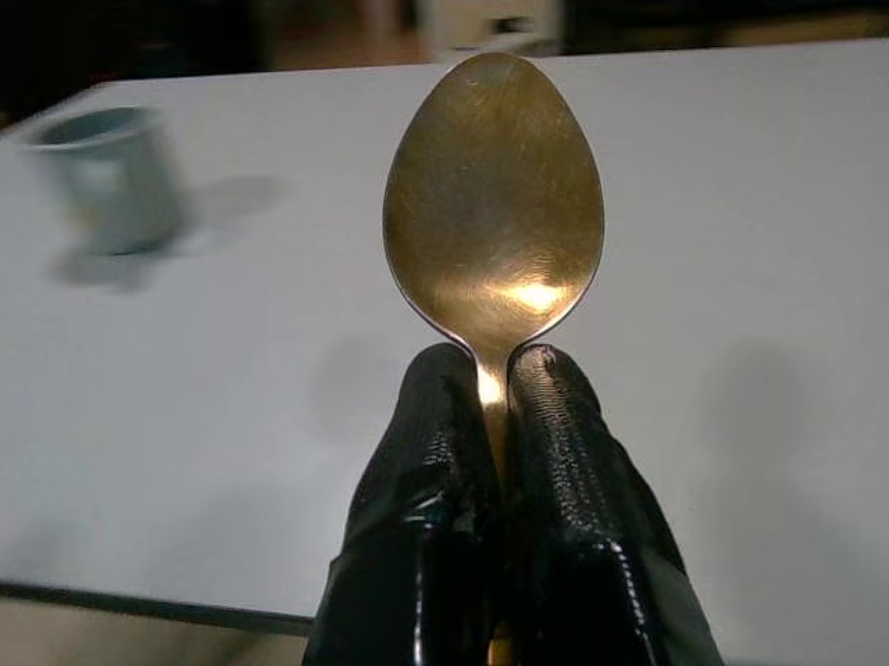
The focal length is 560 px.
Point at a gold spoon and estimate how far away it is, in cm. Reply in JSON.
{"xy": [493, 224], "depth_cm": 11.4}
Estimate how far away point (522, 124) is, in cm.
11.6
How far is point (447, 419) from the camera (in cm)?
7.2
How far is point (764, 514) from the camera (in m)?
0.19
